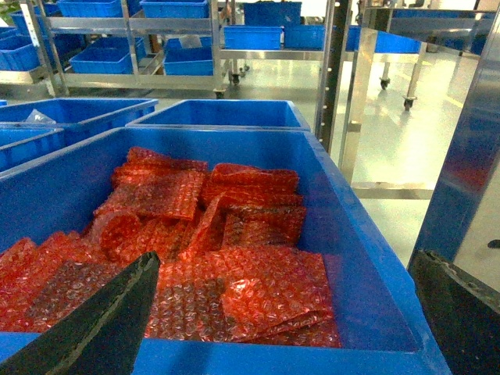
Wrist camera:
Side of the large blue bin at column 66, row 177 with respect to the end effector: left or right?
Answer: left
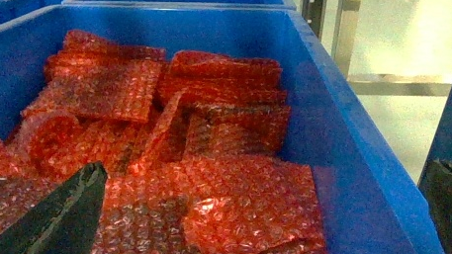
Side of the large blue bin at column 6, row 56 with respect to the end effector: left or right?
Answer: left
